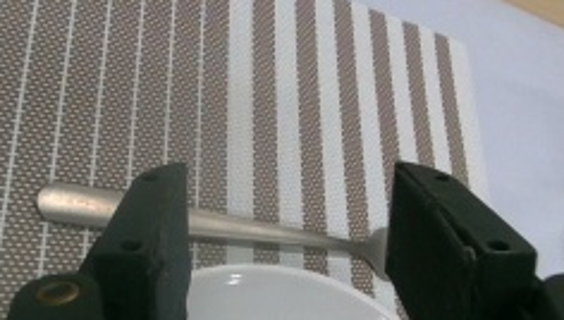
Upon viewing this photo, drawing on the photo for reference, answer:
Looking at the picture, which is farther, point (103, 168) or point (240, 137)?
point (240, 137)

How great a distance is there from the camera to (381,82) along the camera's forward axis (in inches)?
10.32

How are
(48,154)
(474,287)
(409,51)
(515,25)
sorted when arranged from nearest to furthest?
(474,287) → (48,154) → (409,51) → (515,25)

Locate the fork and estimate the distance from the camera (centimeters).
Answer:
[211, 223], 18.8 centimeters

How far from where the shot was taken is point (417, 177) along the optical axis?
0.320ft

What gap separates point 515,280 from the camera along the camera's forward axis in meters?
0.08

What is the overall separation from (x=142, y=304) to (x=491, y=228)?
0.05 meters

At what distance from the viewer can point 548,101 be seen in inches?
13.36

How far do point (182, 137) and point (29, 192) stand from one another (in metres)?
0.06

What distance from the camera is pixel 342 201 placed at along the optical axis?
22.5 centimetres

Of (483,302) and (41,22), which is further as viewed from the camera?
(41,22)

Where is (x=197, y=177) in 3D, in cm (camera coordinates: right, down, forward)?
(-3.2, 0.7, 19.2)

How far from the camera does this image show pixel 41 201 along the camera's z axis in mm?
158

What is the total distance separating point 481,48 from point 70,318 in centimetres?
30.7

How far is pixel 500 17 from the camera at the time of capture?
0.34m

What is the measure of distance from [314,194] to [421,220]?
0.13 m

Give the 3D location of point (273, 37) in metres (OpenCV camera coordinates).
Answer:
(-0.004, -0.055, 0.234)

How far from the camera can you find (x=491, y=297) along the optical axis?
7.6 centimetres
